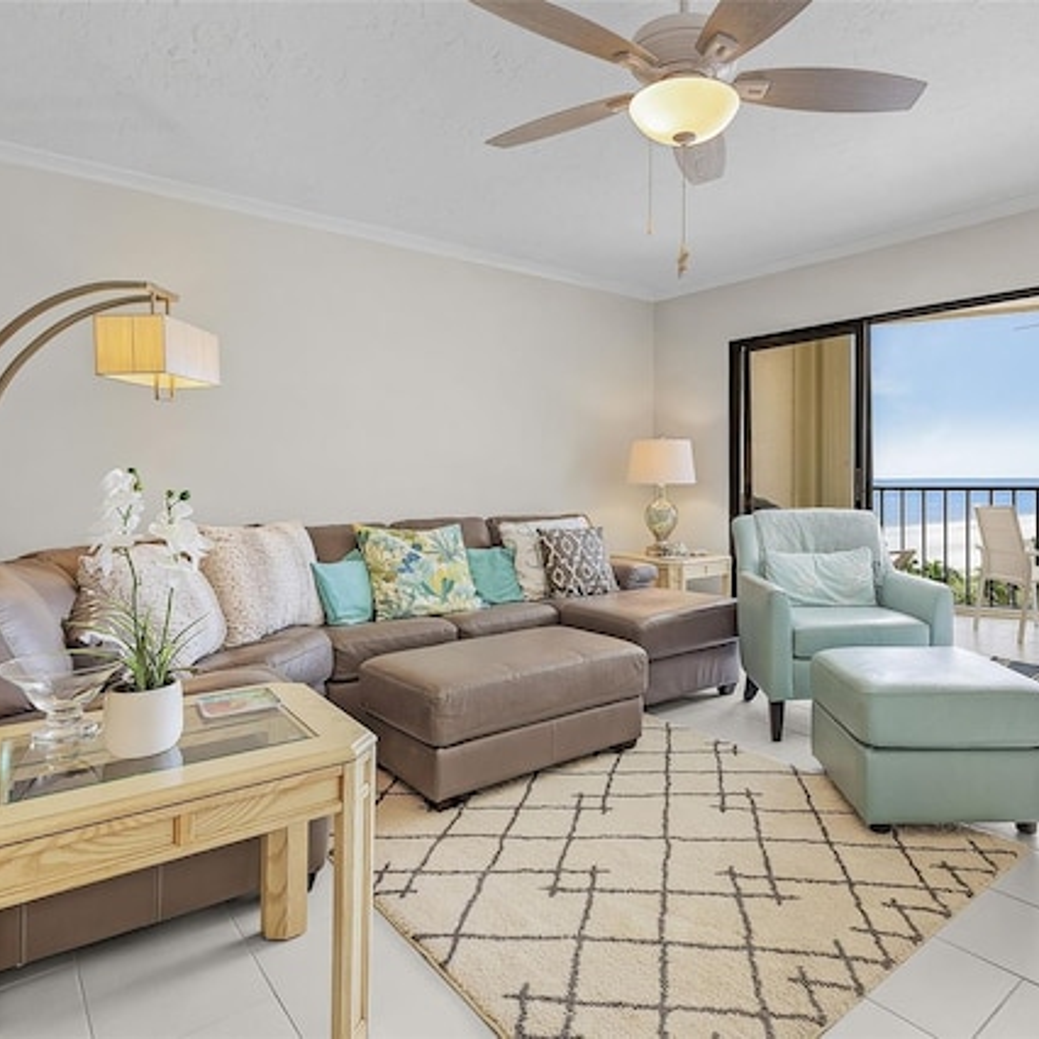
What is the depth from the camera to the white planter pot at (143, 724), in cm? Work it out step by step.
Edges: (101, 719), (184, 719)
Real size across the view: about 15.3 cm
Size in the image = 184 - 101 = 83 px
Focal length: about 740 px
Distance = focal length * real size / size in the image = 740 * 15.3 / 83 = 136.4 cm
